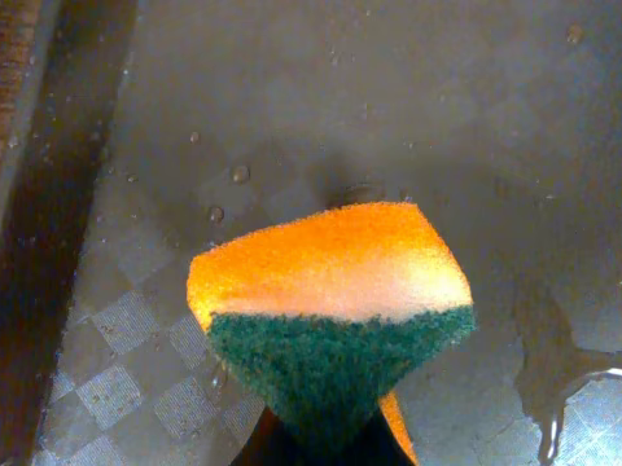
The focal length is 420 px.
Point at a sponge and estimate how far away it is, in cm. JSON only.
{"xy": [329, 298], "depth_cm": 7.0}
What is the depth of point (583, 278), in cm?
11.5
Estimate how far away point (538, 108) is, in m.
0.118
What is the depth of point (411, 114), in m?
0.114
